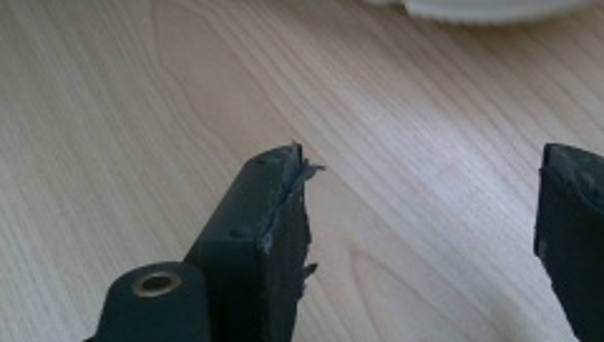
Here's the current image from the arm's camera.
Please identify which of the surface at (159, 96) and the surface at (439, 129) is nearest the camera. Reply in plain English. Between the surface at (159, 96) and the surface at (439, 129), the one closer to the camera is the surface at (439, 129).
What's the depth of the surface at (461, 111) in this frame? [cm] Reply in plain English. Relative to the camera, the surface at (461, 111) sits at a depth of 16.1 centimeters.
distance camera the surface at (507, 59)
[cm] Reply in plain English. From where the picture was taken, the surface at (507, 59) is about 16.5 centimeters away.
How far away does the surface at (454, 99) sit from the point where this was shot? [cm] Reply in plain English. The depth of the surface at (454, 99) is 16.4 centimeters.
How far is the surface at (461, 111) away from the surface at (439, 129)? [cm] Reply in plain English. distance from the surface at (461, 111) to the surface at (439, 129) is roughly 0.9 centimeters
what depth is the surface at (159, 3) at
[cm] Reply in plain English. Seen from the camera, the surface at (159, 3) lies at a depth of 21.3 centimeters.
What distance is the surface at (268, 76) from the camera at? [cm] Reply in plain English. Looking through the camera, the surface at (268, 76) is about 18.5 centimeters away.
